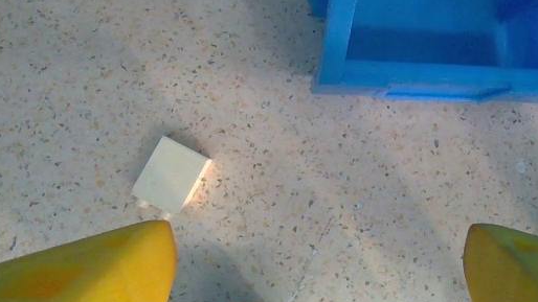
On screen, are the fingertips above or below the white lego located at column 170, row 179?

below

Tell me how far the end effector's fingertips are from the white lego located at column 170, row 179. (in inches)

6.7 inches

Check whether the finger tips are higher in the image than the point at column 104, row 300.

yes

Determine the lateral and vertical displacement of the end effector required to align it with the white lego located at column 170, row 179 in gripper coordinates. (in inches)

left by 3.5 inches; down by 3.2 inches

